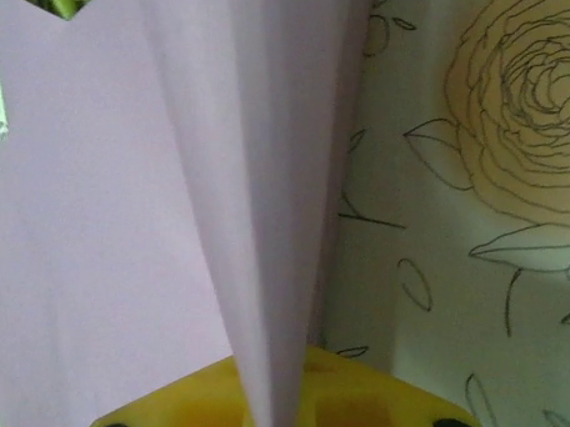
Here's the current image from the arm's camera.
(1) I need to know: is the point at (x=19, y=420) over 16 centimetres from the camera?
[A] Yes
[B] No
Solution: A
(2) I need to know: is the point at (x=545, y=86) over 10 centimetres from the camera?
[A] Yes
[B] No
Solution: B
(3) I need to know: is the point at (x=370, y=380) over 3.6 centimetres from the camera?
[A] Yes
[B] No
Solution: A
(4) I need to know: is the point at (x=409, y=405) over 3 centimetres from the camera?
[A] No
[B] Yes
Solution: B
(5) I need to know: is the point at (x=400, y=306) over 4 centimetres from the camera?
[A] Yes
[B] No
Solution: A
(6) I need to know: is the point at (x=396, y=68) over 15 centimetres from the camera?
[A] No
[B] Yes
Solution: A
